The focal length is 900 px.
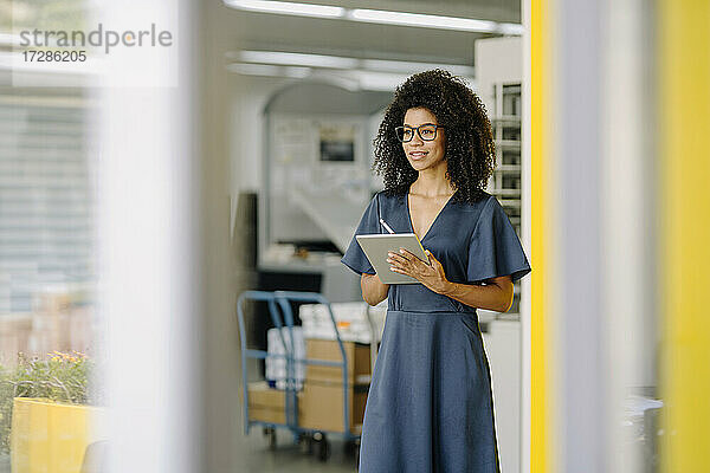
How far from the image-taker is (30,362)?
2.46 metres

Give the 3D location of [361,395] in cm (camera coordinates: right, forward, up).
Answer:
(3, 362, -64)

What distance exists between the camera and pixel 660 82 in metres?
3.25

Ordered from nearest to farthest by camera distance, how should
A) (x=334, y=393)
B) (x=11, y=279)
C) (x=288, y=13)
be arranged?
(x=11, y=279) → (x=288, y=13) → (x=334, y=393)

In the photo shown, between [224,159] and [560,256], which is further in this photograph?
[560,256]

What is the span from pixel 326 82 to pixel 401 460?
4.88ft

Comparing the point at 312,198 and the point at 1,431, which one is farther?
the point at 312,198

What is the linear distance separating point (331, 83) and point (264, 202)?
565mm

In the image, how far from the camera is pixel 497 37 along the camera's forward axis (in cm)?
347

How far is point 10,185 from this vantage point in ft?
7.97

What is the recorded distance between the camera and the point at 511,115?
3527mm

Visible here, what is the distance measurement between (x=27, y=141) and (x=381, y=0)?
135cm

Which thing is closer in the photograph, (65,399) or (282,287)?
(65,399)

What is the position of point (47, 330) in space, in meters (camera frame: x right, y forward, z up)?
(-0.84, 2.47, -0.26)

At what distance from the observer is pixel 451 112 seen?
2660mm

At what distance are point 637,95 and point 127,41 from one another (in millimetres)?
1799

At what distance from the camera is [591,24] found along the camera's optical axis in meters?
3.14

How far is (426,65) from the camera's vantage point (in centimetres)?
341

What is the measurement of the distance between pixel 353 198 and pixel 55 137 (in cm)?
146

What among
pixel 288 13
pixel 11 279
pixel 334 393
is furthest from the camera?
pixel 334 393

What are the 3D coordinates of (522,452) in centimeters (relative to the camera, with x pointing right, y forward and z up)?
(65, 351, -84)

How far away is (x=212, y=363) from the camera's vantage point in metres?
2.58

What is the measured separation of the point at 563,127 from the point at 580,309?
2.10 ft
